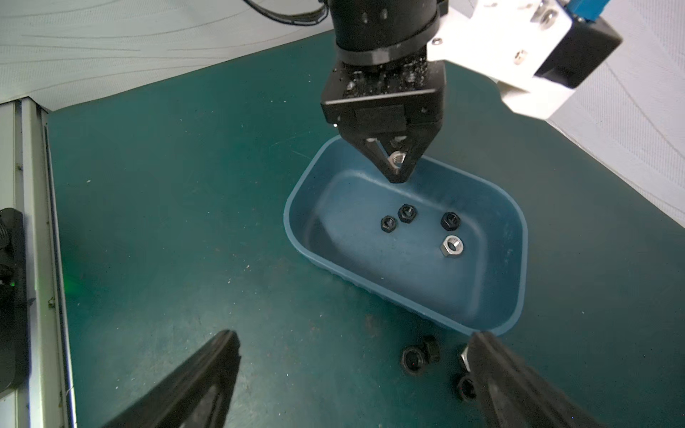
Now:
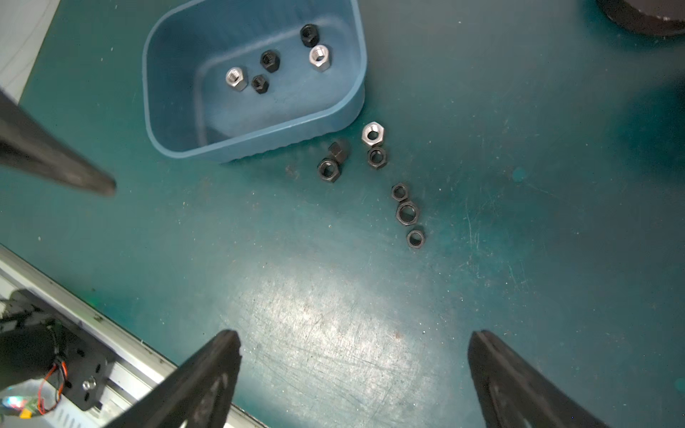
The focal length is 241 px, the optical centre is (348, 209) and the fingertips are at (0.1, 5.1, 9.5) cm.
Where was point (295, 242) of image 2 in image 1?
[332, 413]
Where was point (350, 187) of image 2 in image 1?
[423, 398]
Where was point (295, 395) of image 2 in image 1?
out of view
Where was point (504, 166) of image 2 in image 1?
out of view
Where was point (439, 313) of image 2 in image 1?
out of view
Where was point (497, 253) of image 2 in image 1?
out of view
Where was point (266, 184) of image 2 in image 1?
[339, 317]
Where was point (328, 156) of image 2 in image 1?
[421, 346]
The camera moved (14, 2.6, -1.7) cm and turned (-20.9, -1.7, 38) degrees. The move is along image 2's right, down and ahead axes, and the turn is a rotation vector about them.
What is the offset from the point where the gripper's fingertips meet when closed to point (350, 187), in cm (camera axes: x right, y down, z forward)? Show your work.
Same point in image 1: (423, 398)
Lens distortion: small
Without the rotation = (423, 398) rotated by (20.9, 1.7, -38) degrees = (481, 218)
Disparity in x = 481 - 350 = 131 px
Pixels from centre = 481 - 348 = 133 px
Depth = (focal length × move right - pixels from centre × move ahead) / disparity = (241 × 14 - 133 × (-1.7)) / 131 = (3374 - (-226.1)) / 131 = 3600.1 / 131 = 27.5 cm
Right of the camera ≈ 0.3 cm
Down from the camera ≈ -2.3 cm
From the fingertips = (right, down, depth) - fingertips = (0.3, -2.3, 27.5) - (0.1, 5.1, 9.5) = (0.2, -7.4, 18.0) cm
Between the fingers? no
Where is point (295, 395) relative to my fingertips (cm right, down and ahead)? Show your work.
Same point in image 1: out of view, so can't triangulate
Depth ≈ 26.4 cm
Right of the camera ≈ -5.8 cm
Down from the camera ≈ 19.2 cm
From the fingertips = (right, down, depth) - fingertips = (-5.8, 19.2, 26.4) - (0.1, 5.1, 9.5) = (-5.9, 14.1, 16.9) cm
Between the fingers? no
